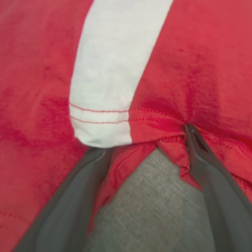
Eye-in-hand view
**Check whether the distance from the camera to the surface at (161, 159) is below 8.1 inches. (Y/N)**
Y

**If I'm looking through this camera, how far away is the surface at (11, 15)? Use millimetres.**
The depth is 129 millimetres.

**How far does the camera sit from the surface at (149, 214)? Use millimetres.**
The surface at (149, 214) sits about 76 millimetres away.

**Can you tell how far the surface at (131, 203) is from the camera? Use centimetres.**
The camera is 7.8 centimetres from the surface at (131, 203).

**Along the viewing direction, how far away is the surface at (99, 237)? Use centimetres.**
About 7.4 centimetres from the camera.

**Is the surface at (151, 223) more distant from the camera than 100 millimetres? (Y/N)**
N

